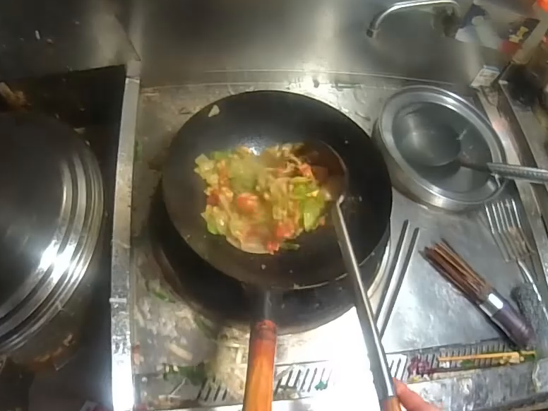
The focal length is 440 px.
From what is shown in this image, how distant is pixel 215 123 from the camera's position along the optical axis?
745 millimetres

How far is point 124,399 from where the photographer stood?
22.94 inches

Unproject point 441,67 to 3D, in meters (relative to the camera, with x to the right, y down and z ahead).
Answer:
(0.441, -0.380, 1.068)

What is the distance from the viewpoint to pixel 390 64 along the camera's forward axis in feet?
3.568

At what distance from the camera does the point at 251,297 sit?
1.884 feet

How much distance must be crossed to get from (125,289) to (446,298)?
57.1cm

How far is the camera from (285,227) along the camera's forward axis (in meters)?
0.673

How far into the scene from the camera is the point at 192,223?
0.674 meters

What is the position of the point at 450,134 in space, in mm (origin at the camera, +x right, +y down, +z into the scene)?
(405, -176, 947)

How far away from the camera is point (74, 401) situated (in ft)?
3.976

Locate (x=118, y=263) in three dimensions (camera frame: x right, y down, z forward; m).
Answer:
(-0.255, 0.089, 0.680)

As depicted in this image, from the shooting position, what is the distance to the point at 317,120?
2.479ft

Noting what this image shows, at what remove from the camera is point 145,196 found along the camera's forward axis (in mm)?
779
